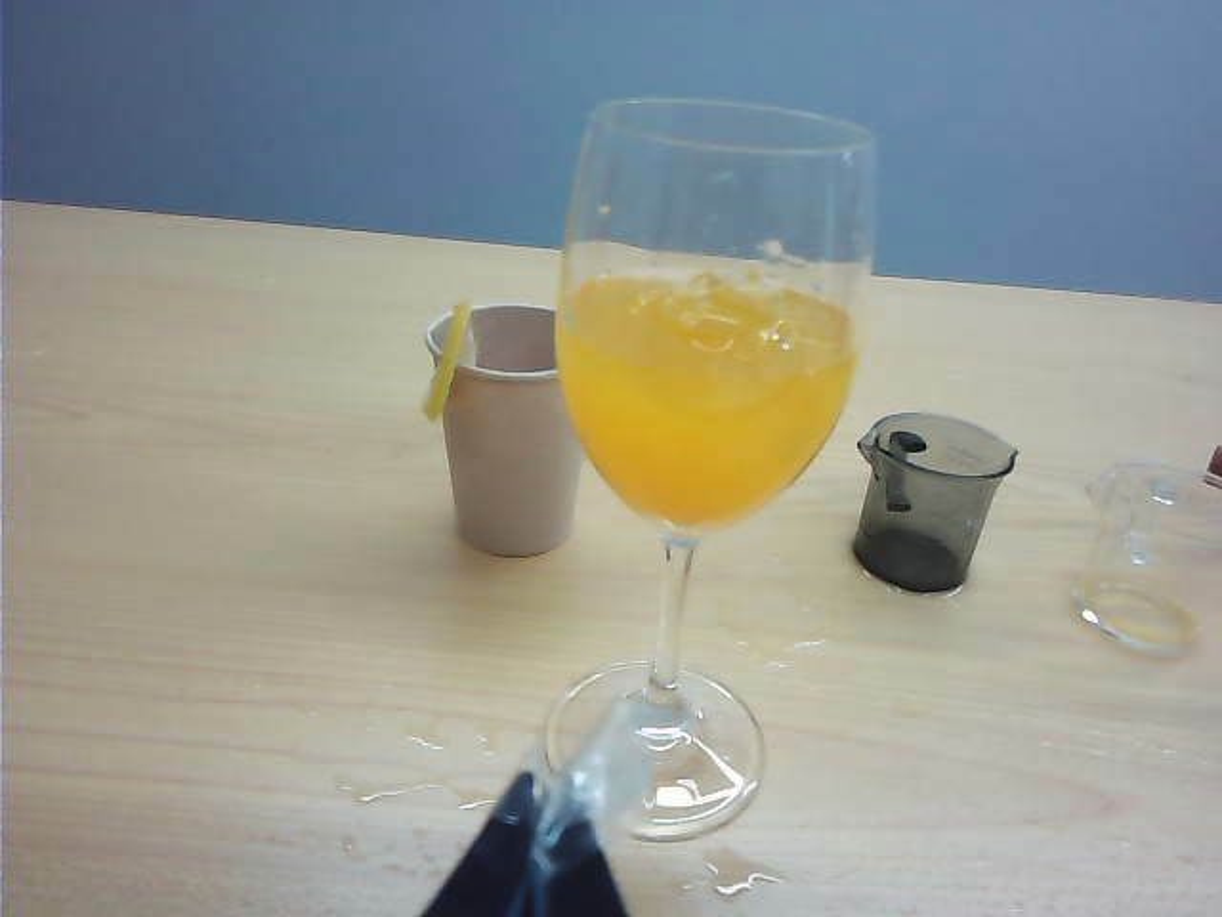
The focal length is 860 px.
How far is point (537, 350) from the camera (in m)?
0.39
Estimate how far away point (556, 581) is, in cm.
36.5
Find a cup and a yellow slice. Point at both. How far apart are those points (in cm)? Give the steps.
Cup: at (510, 444), depth ~ 34.2 cm
Yellow slice: at (443, 377), depth ~ 32.1 cm
Difference in the image plane ~ 3.3 cm
Depth difference = 34.2 - 32.1 = 2.1 cm
Distance = sqrt(difference in the image plane**2 + depth difference**2) = sqrt(3.3**2 + 2.1**2) = 3.9 cm
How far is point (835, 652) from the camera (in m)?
0.34
